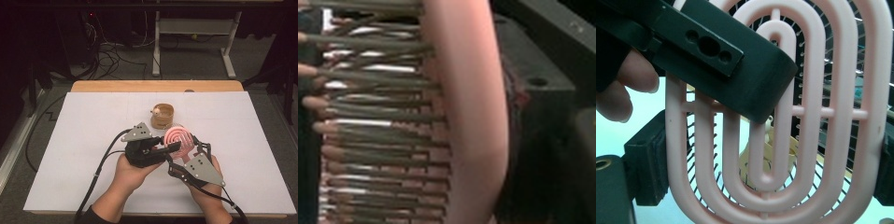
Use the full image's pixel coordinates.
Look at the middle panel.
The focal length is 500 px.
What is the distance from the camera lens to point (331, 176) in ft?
0.31

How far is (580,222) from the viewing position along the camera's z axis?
81mm

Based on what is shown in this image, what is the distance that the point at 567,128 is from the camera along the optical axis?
8.7cm

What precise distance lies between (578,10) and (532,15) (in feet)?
0.08

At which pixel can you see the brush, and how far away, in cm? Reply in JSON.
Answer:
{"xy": [451, 38], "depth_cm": 7.3}

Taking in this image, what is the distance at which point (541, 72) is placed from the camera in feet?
0.30

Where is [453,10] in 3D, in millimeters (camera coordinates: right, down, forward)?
(1, -15, 73)

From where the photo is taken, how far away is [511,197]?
9.2 cm

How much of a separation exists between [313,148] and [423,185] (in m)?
0.02

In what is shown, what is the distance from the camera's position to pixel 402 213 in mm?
94

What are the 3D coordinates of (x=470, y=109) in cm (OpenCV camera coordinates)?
(0.3, 0.0, 7.5)

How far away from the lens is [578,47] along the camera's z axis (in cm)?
14.5

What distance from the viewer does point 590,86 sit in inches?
5.83
